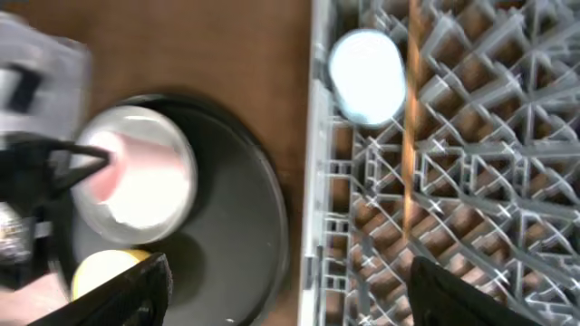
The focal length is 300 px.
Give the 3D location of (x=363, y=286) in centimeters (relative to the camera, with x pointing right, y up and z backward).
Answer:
(8.8, -14.4, -33.8)

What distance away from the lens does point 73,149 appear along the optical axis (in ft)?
0.991

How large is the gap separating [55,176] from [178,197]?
141 millimetres

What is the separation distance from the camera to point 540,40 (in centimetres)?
29.9

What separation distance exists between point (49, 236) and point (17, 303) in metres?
0.150

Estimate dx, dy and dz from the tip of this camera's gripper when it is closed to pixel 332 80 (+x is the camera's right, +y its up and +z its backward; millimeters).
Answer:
(40, 108, -167)

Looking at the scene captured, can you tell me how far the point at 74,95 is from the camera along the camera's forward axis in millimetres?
439

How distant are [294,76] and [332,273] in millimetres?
244

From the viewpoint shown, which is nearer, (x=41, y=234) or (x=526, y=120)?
(x=526, y=120)

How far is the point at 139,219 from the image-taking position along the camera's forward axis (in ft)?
1.359

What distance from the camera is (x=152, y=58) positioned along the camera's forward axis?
41.5 centimetres

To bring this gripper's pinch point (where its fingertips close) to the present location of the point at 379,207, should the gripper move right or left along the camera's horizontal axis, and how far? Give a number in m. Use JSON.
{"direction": "right", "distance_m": 0.104}

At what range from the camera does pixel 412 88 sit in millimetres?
318

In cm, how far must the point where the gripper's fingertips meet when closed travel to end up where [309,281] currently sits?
18.9

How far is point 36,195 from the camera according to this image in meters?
0.273

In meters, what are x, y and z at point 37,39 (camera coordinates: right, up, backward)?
(-0.320, 0.158, -0.373)

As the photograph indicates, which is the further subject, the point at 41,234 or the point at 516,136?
the point at 41,234

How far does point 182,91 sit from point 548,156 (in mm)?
433

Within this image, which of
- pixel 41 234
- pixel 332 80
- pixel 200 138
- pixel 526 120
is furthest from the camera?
pixel 41 234

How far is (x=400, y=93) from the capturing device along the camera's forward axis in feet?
0.944

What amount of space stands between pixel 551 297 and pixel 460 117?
0.670ft

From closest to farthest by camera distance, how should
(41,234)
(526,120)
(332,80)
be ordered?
(332,80), (526,120), (41,234)

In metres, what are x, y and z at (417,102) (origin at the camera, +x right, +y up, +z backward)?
(0.141, 0.064, -0.317)

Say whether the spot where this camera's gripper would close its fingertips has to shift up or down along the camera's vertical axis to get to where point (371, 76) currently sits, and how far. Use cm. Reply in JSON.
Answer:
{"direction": "up", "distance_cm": 10.8}

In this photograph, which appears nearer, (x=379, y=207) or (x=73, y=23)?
(x=379, y=207)

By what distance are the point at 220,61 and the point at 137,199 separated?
0.743 ft

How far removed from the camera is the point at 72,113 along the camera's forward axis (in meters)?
0.441
